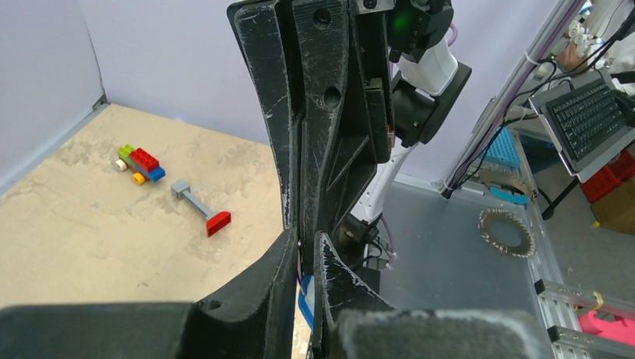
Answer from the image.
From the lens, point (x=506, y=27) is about 65.9 cm away.
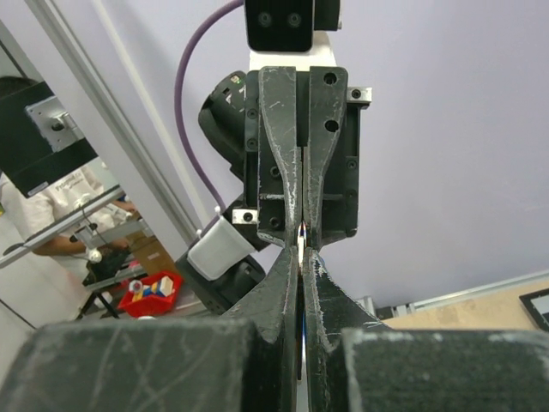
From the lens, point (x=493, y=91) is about 61.7 cm away.
